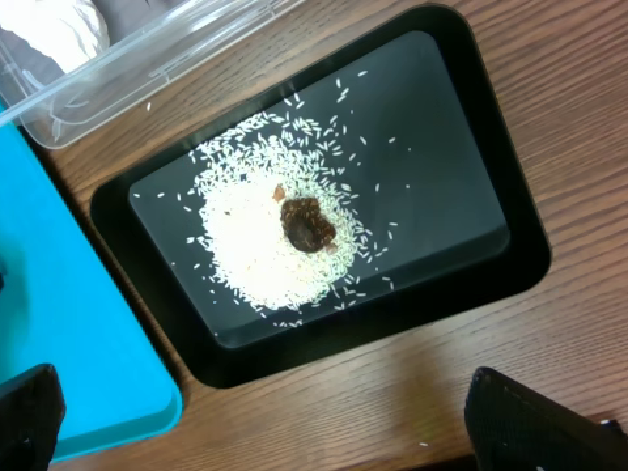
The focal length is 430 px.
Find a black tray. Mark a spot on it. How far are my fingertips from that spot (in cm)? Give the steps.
Where the fingertips would meet: pixel (260, 389), depth ≈ 9.5 cm
Black tray: pixel (467, 257), depth ≈ 30.8 cm
Forward = object depth - fingertip depth = 30.8 - 9.5 = 21.3 cm
Right of the fingertips ≈ 15.0 cm
Down from the fingertips ≈ -1.8 cm
Total distance = √(forward² + right² + down²) = √(21.3² + 15.0² + (-1.8)²) = 26.1 cm
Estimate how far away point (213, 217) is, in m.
0.331
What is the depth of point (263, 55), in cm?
28.6
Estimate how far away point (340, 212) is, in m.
0.311
